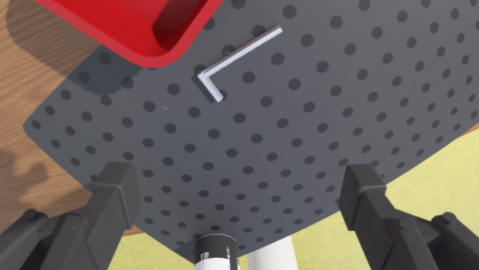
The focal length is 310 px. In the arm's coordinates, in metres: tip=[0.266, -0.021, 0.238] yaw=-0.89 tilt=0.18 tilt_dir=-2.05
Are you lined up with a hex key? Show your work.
Hex key: at (232, 58)
Where the gripper would land: (226, 47)
Error right in the picture ≈ 0.004 m
Error up in the picture ≈ -0.007 m
Picture right, in the arm's axes = (cos(yaw), sin(yaw)) = (cos(-0.89), sin(-0.89)) = (0.629, -0.777)
Picture up, in the arm's axes = (-sin(yaw), cos(yaw)) = (0.777, 0.629)
Move = error right × picture right + error up × picture up = 0.004 × (0.629, -0.777) + (-0.007) × (0.777, 0.629) = (-0.003, -0.008) m
Target = tip + move = (0.266, -0.021) + (-0.003, -0.008) = (0.263, -0.029) m
Distance to move = √((-0.003)² + (-0.008)²) = 0.009 m
Lined up (within 0.02 m)? 0.009 < 0.02, so yes
